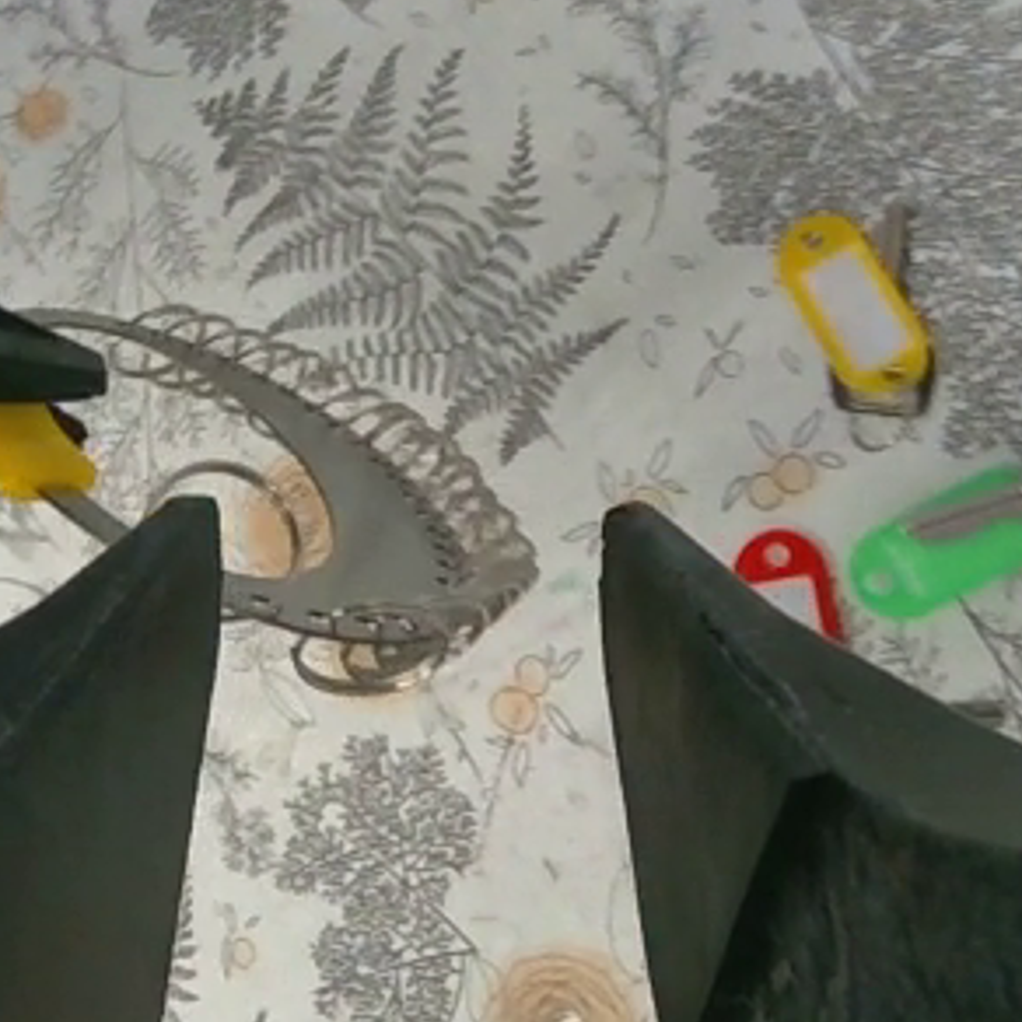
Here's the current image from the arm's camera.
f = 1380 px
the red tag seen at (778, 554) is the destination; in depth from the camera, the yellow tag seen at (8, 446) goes farther
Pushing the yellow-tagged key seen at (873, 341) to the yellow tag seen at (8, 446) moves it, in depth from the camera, closer
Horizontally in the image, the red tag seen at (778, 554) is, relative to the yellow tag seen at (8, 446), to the right.
